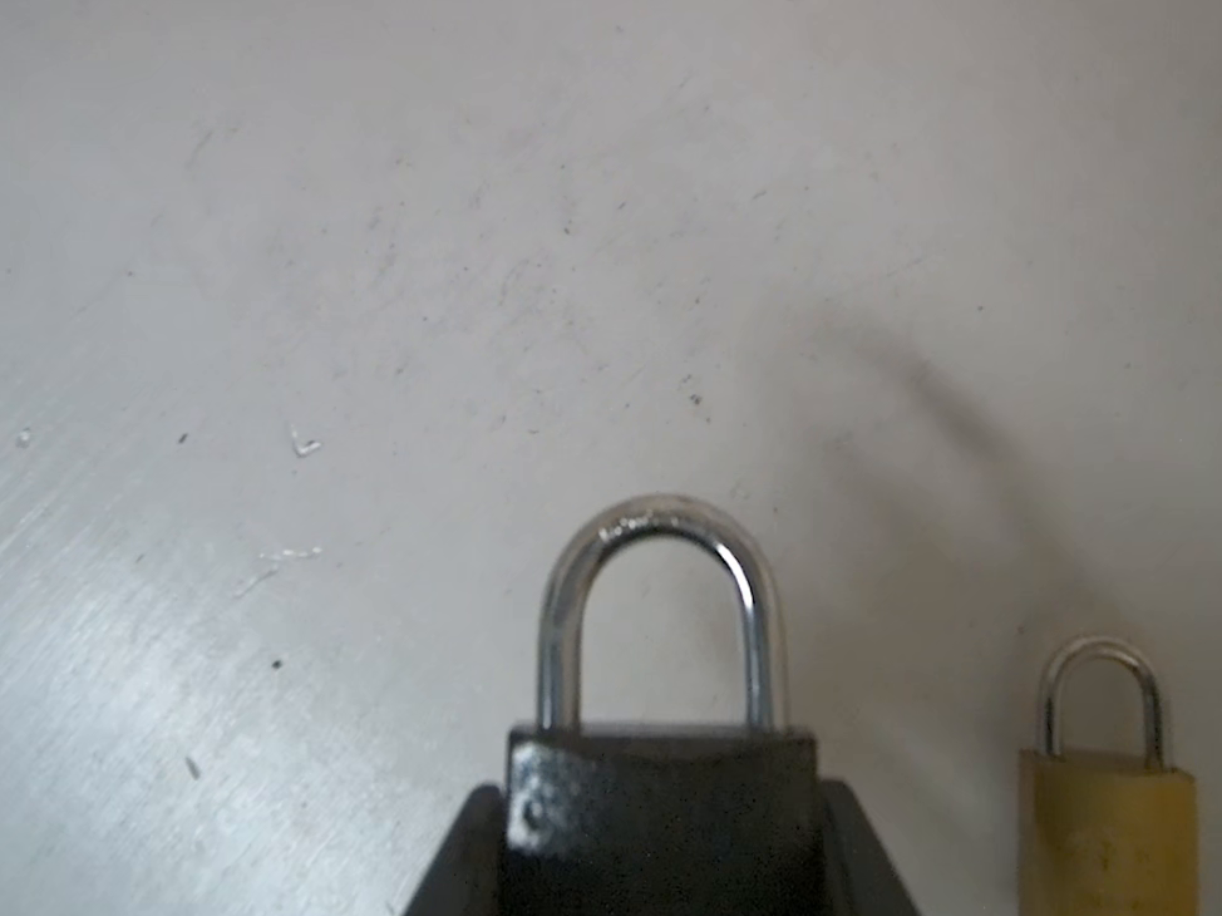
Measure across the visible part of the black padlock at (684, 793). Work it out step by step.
Physical size ≈ 3.1 cm
Edges: (505, 787), (820, 799)
Apparent size = √((820 − 505)² + (799 − 787)²) = 315 px
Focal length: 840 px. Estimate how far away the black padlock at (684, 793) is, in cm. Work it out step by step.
Depth = focal length × physical size / apparent size = 840 × 3.1 / 315 = 8.3 cm
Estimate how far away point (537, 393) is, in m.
0.151
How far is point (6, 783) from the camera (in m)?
0.146
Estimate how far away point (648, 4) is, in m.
0.161
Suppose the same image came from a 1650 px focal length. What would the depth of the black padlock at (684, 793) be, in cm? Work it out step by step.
Depth = focal length × physical size / apparent size = 1650 × 3.1 / 315 = 16.2 cm
